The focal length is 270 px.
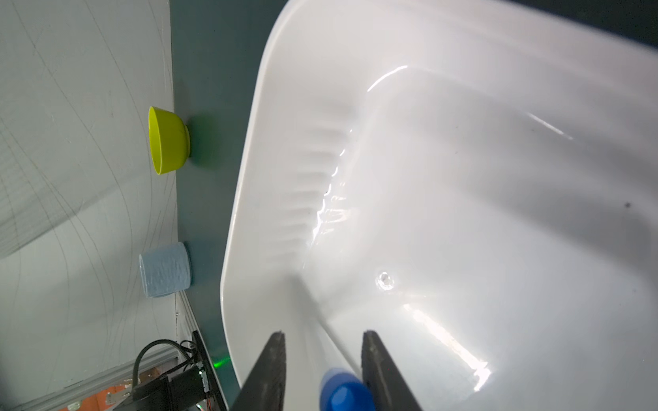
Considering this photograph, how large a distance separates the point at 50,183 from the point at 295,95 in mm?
633

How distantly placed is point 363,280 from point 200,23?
0.427 metres

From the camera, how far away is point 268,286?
22.8 centimetres

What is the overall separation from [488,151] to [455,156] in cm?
1.4

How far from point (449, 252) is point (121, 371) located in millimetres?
947

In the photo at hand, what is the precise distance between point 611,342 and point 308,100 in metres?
0.149

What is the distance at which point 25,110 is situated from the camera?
0.431 metres

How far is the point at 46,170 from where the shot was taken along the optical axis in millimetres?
478

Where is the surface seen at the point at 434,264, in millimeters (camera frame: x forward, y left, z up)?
(144, -55, -29)

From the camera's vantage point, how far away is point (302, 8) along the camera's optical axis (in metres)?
0.101

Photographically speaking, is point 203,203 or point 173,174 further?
point 173,174

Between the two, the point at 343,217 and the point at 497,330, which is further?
the point at 343,217

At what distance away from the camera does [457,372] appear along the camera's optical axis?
141mm

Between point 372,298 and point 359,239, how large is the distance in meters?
0.037

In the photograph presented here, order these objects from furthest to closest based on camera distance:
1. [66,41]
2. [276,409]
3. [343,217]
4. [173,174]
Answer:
[173,174], [66,41], [343,217], [276,409]

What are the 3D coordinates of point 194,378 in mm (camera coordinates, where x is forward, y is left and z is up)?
(514, 263, -314)

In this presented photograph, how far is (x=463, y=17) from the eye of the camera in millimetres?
72

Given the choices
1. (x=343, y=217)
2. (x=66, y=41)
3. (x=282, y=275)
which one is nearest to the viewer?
(x=343, y=217)

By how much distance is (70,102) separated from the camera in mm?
460

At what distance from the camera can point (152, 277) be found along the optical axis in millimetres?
531

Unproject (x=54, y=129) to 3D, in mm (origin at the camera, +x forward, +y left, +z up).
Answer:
(462, 504, 131)

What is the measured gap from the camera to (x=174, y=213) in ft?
2.136

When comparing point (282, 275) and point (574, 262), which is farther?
point (282, 275)
